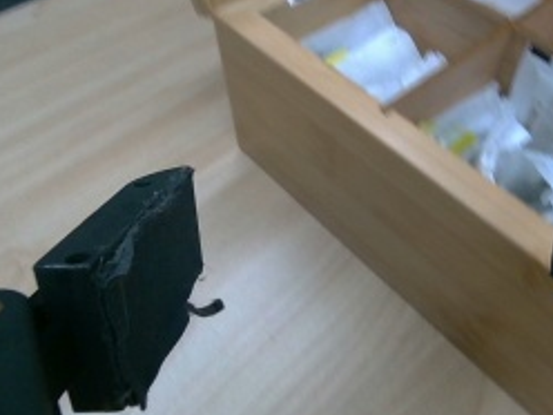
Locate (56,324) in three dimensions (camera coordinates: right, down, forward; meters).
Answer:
(-0.028, 0.015, 0.067)

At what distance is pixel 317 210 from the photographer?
0.684 feet

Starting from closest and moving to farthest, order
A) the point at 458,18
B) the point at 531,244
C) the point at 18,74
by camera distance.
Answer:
the point at 531,244
the point at 458,18
the point at 18,74

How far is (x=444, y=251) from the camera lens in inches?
5.74

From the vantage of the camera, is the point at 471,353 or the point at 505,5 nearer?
the point at 471,353

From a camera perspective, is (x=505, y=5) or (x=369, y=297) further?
(x=505, y=5)

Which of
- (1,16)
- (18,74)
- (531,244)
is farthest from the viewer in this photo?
(1,16)

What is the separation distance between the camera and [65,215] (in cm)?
22.8

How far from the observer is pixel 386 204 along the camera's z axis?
159 millimetres

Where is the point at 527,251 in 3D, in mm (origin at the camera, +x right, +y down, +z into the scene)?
(64, 11, 116)

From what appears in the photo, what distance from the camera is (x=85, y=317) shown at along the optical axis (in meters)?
0.066

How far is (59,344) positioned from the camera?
0.217 feet

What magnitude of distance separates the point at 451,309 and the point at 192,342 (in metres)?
0.096

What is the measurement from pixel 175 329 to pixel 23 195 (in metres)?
0.180

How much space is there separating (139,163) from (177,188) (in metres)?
0.167

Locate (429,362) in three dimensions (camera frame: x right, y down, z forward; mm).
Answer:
(57, 58, 174)

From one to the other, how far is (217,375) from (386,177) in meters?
0.094

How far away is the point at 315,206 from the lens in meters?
0.208

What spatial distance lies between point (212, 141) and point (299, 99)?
9.0 cm

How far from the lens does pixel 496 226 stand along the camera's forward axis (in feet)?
0.396

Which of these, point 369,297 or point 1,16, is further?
point 1,16

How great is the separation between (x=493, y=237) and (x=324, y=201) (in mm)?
85

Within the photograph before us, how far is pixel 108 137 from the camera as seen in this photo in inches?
10.00
